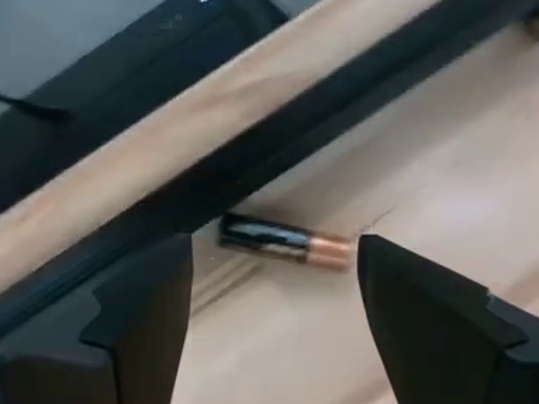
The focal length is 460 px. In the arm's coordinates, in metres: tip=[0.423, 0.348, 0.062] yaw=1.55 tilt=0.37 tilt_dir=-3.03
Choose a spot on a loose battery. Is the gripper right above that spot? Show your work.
Loose battery: at (282, 244)
Spot straight below the gripper: (276, 233)
Offset right in the image ≈ 0.002 m
Offset up in the image ≈ -0.004 m
Image right, in the arm's axes = (cos(yaw), sin(yaw)) = (cos(1.55), sin(1.55)) = (0.021, 1.000)
Image up, in the arm's axes = (-sin(yaw), cos(yaw)) = (-1.000, 0.021)
Move = offset right * image right + offset up * image up = 0.002 * (0.021, 1.000) + (-0.004) * (-1.000, 0.021) = (0.004, 0.002) m
New position = tip + move = (0.423, 0.348) + (0.004, 0.002) = (0.427, 0.350) m
Distance to move = sqrt(0.004^2 + 0.002^2) = 0.004 m
Lined up (within 0.02 m)? 0.004 < 0.02, so yes
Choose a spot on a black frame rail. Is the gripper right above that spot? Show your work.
Black frame rail: at (352, 104)
Spot straight below the gripper: (276, 233)
Offset right in the image ≈ 0.025 m
Offset up in the image ≈ 0.045 m
Image right, in the arm's axes = (cos(yaw), sin(yaw)) = (cos(1.55), sin(1.55)) = (0.021, 1.000)
Image up, in the arm's axes = (-sin(yaw), cos(yaw)) = (-1.000, 0.021)
Move = offset right * image right + offset up * image up = 0.025 * (0.021, 1.000) + 0.045 * (-1.000, 0.021) = (-0.044, 0.026) m
New position = tip + move = (0.423, 0.348) + (-0.044, 0.026) = (0.379, 0.374) m
Distance to move = sqrt((-0.044)^2 + 0.026^2) = 0.051 m
Lined up (within 0.02 m)? 0.051 >= 0.02, so no
